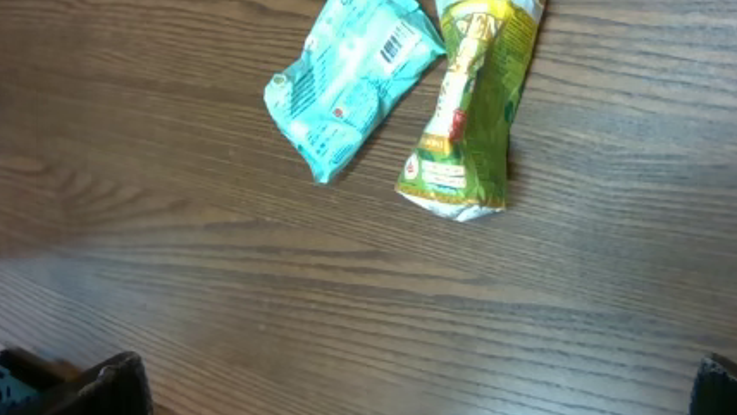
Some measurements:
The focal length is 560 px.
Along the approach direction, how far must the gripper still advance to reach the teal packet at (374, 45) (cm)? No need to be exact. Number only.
27
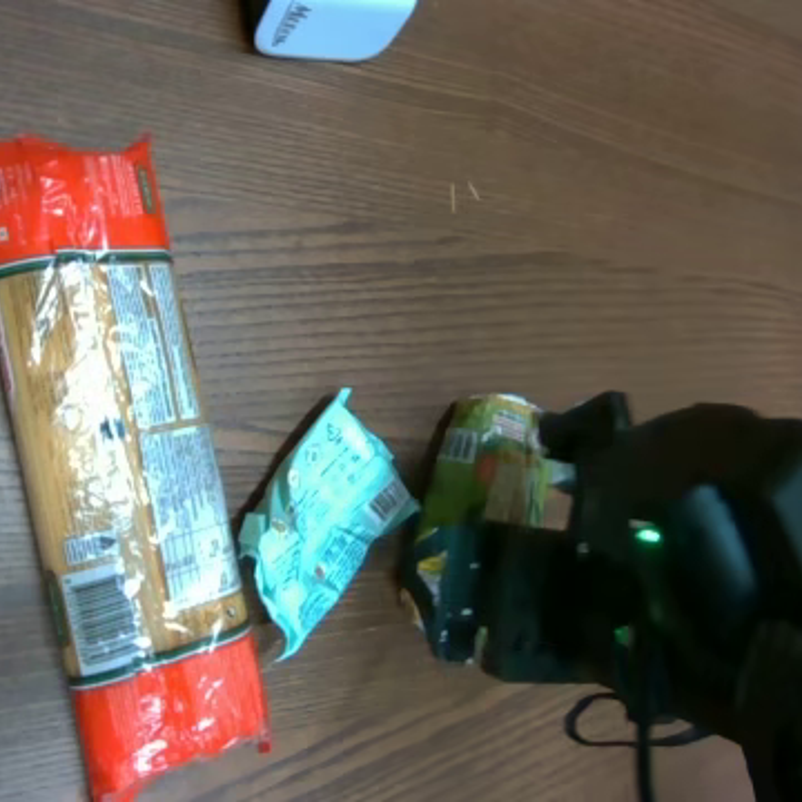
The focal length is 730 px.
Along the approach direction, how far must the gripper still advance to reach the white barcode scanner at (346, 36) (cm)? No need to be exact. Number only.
39
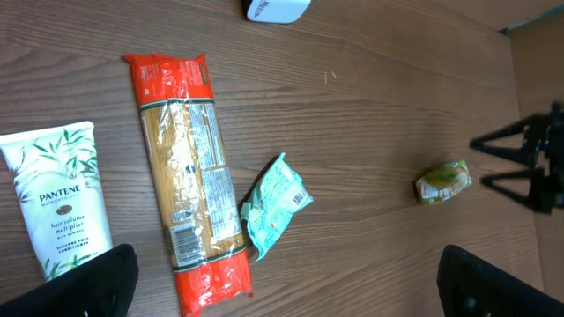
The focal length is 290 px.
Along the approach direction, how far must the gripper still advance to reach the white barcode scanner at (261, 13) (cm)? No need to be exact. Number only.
38
